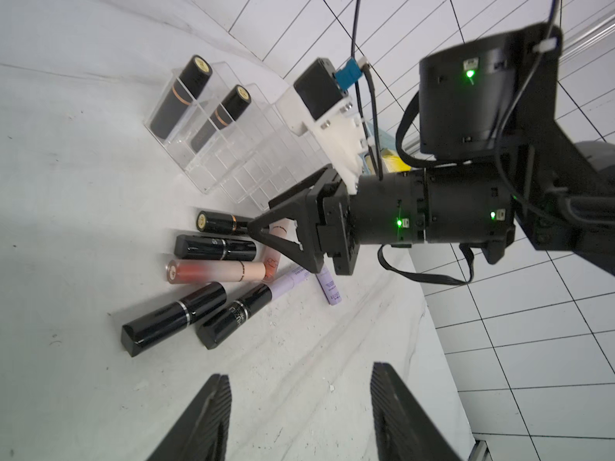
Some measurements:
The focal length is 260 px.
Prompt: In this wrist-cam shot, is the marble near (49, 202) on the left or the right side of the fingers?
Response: Left, judging by the image.

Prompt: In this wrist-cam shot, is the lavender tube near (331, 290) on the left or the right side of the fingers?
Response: Right, judging by the image.

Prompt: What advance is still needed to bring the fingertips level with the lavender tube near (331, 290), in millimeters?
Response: 217 mm in the pointing direction.

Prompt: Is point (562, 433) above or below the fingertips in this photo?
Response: Point (562, 433) appears below the fingertips in the photo.

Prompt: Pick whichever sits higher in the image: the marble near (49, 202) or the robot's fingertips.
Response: The marble near (49, 202) is higher in the image.

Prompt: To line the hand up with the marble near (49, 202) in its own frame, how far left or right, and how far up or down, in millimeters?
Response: The alignment correction needed for the marble near (49, 202) in the tool frame is 153 mm to the left and 29 mm up.

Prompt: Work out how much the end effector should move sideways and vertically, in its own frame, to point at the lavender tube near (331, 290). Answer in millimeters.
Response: It's 60 mm to the right and 131 mm down.

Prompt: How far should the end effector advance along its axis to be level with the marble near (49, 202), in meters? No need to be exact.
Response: About 0.10 m, forward only.

